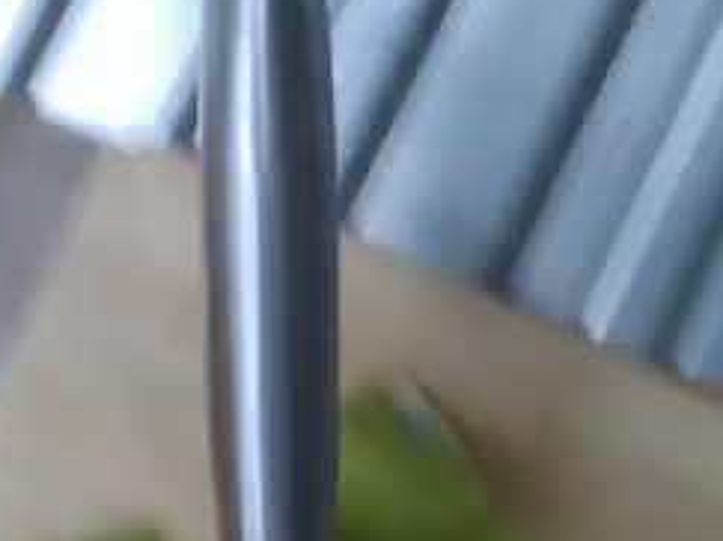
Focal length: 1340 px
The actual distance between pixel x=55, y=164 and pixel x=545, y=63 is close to 0.115 m.
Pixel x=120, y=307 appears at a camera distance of 0.284 m.
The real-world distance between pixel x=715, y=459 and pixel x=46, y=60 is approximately 0.174 m.
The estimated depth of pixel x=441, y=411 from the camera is 0.281 m.
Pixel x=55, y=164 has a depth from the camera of 0.307 m.
